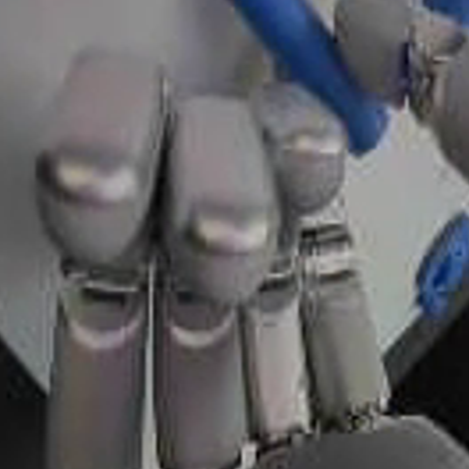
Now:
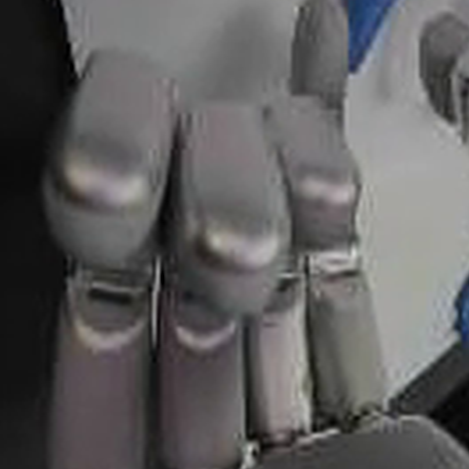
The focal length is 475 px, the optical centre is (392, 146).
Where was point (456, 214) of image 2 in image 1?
[408, 196]
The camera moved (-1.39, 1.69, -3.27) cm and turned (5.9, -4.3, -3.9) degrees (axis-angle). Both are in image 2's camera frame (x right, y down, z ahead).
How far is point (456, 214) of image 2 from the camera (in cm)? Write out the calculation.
Match in image 1: (408, 196)
Lens distortion: too large to triangulate
Depth ≈ 29.6 cm
